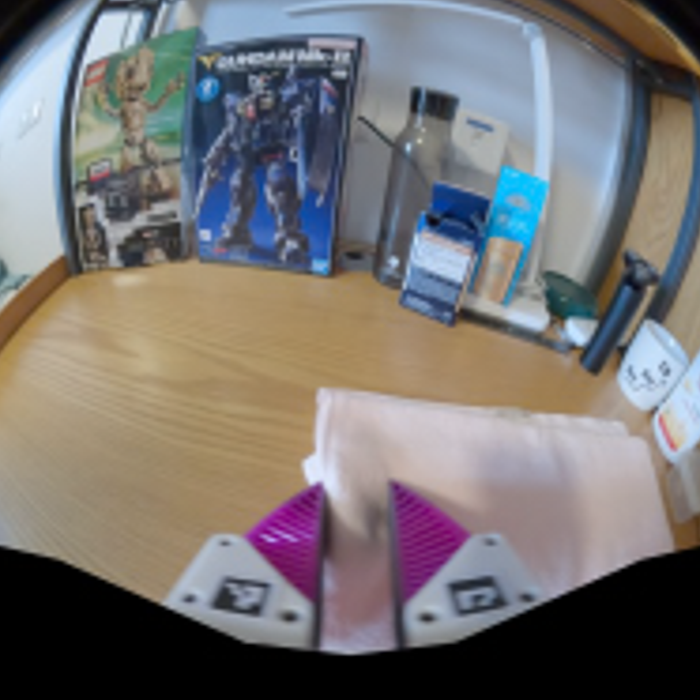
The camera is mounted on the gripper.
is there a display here no
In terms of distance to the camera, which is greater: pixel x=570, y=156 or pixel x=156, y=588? pixel x=570, y=156
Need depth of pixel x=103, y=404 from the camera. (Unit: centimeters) 22.0
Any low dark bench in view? no
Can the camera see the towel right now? yes
